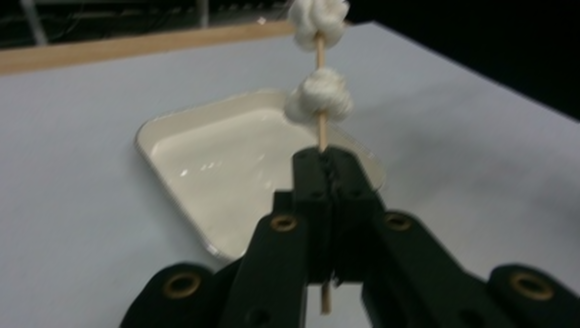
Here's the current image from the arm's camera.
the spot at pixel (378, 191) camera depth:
25 centimeters
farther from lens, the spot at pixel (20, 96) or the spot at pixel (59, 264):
The spot at pixel (20, 96)
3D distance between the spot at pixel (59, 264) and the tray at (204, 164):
11 centimeters
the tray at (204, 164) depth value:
24 centimeters
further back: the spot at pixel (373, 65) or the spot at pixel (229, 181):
The spot at pixel (373, 65)
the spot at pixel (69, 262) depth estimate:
17 centimeters
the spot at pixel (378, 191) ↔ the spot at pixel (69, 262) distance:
21 centimeters
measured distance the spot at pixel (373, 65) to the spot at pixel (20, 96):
39 centimeters
